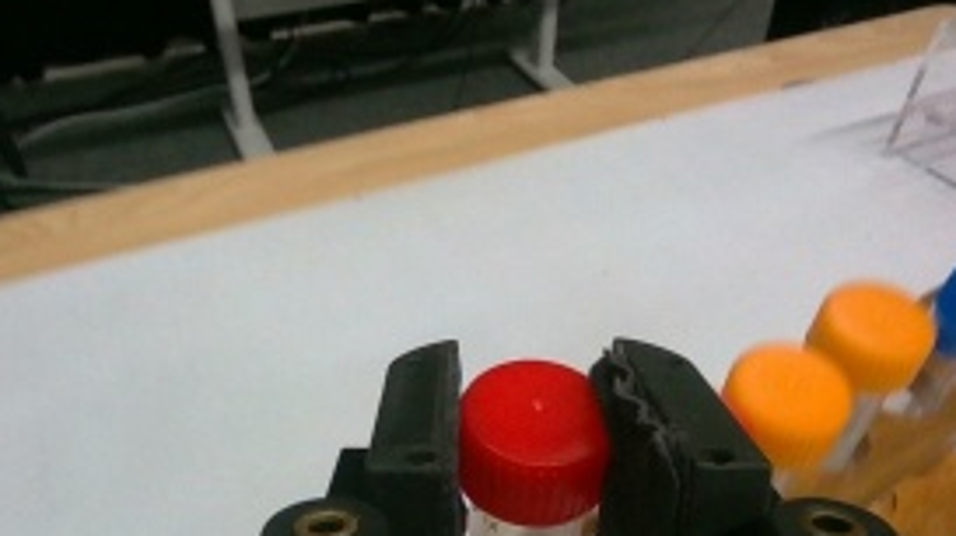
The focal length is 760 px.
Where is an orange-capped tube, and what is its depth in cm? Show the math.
Location: (873, 331)
Edges: (806, 341), (888, 395)
Size in the image = √((888 - 806)² + (395 - 341)²) = 98 px
Actual size ≈ 1.8 cm
Distance from the camera = focal length · actual size / size in the image = 760 · 1.8 / 98 = 14.0 cm
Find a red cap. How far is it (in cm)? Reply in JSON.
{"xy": [530, 464], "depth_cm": 8.5}
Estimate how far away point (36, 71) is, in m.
1.85
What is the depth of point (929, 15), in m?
0.65
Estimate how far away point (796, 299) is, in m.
0.35
